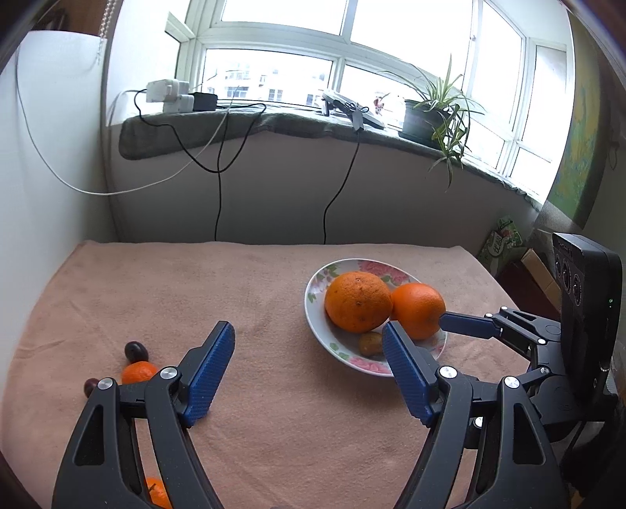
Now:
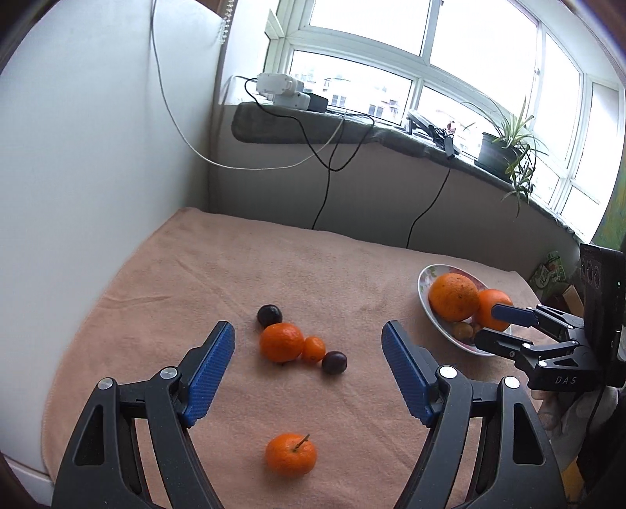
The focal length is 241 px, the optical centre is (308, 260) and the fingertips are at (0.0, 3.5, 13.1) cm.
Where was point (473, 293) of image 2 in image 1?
[378, 295]
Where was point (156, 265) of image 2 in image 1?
[54, 309]
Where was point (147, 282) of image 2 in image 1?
[47, 329]
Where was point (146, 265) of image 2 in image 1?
[47, 311]
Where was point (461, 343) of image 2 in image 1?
[363, 361]
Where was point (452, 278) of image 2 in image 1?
[349, 279]
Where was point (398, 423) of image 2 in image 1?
[278, 469]
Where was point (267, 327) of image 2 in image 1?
[126, 367]
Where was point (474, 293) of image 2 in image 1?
[381, 295]
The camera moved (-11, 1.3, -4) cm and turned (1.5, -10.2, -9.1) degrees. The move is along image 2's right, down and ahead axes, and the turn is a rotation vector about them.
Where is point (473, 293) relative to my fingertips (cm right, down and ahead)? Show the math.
In image 1: (378, 295)
Lens distortion: too large to triangulate
Depth by eye ≈ 25.6 cm
Right of the camera ≈ 21.2 cm
Down from the camera ≈ 4.2 cm
Offset = (right, down, depth) - fingertips = (21.2, 4.2, 25.6) - (0.0, 3.5, 13.1) = (21.2, 0.7, 12.5) cm
Between the fingers? no
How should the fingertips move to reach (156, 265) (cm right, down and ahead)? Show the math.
In image 1: (54, 309)
Lens distortion: too large to triangulate
Depth by eye ≈ 27.3 cm
Right of the camera ≈ -20.1 cm
Down from the camera ≈ 0.6 cm
Offset = (right, down, depth) - fingertips = (-20.1, 0.6, 27.3) - (0.0, 3.5, 13.1) = (-20.1, -2.9, 14.2) cm
Between the fingers? no
